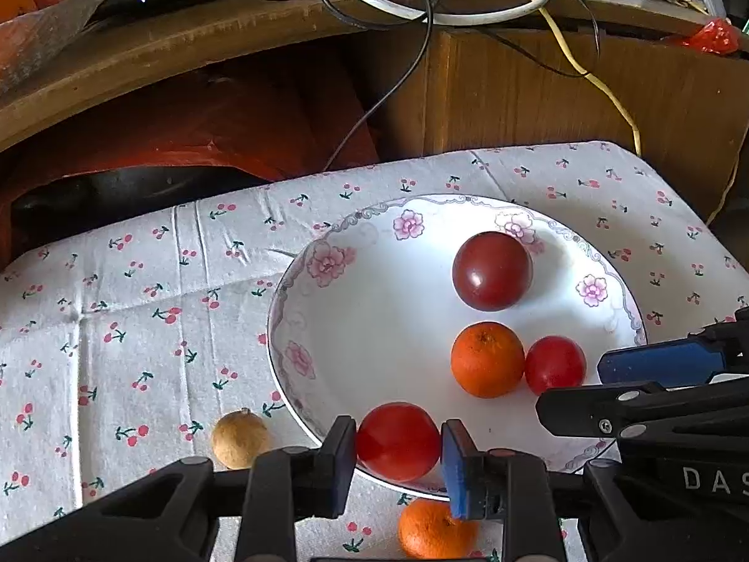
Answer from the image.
With the camera unmoved, the horizontal direction the dark red tomato at pixel <492, 270> must move in to be centred is left.
The brownish fruit at pixel <240, 440> is the target; the vertical direction the dark red tomato at pixel <492, 270> needs to travel in the image is down.
To place the mandarin at pixel <487, 359> at the white flowered plate at pixel <371, 325>, the robot would have to move it horizontally to the left in the image.
The brownish fruit at pixel <240, 440> lies, in relation to the mandarin at pixel <487, 359>, on the left side of it in the image.
The way the dark red tomato at pixel <492, 270> must go, vertically in the frame, to land at the mandarin at pixel <487, 359> is down.
